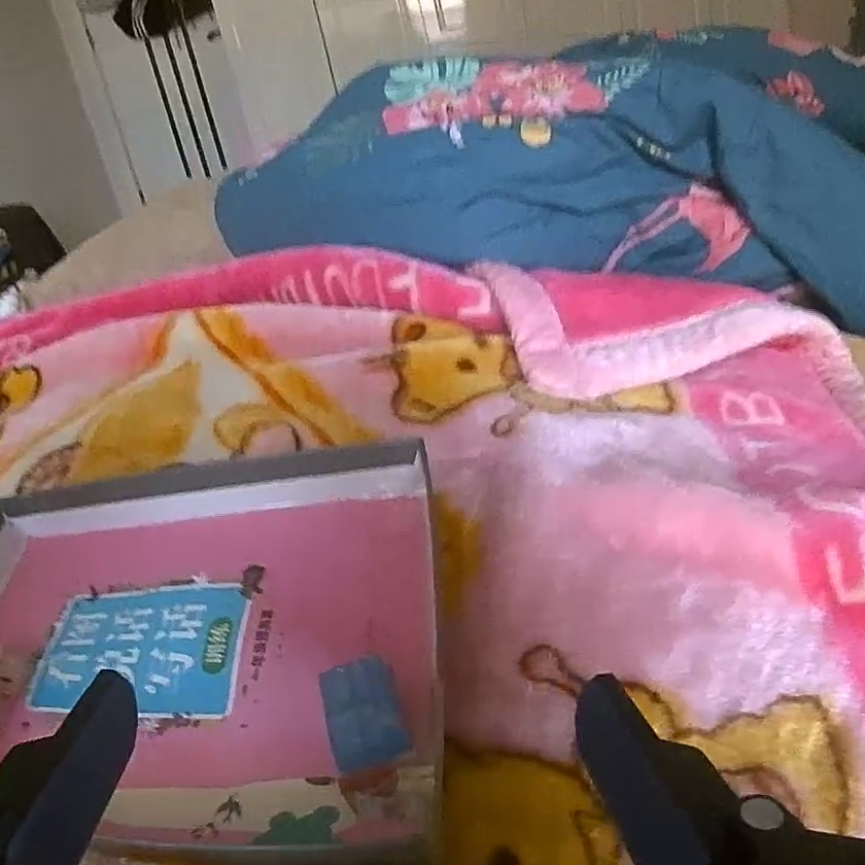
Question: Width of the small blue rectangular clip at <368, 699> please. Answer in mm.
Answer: 31mm

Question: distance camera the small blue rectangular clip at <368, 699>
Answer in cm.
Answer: 24.3cm

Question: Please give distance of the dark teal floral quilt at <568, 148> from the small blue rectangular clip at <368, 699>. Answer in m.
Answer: 0.472m

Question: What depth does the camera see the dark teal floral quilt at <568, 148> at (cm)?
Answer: 45.2cm

